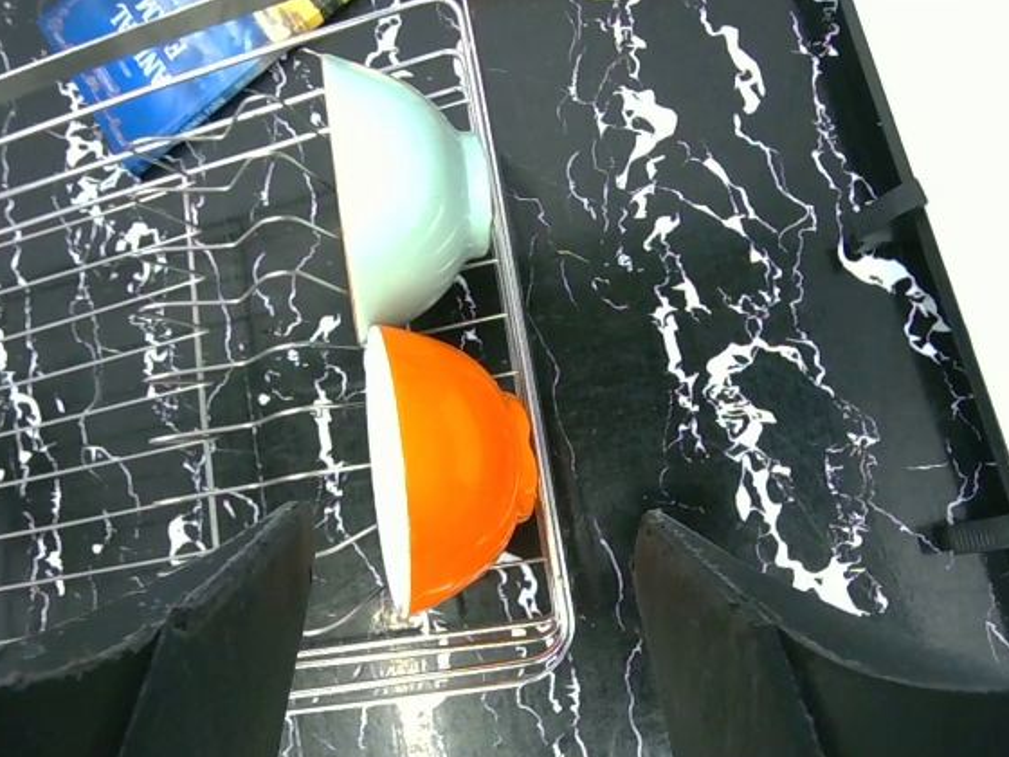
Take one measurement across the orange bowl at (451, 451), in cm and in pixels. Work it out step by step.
True size ≈ 9.3 cm
Edge pixels: (441, 343), (466, 585)
Apparent size = √((466 − 441)² + (585 − 343)²) = 243 px
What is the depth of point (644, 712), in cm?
32.9
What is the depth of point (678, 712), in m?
0.118
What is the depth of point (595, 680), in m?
0.337
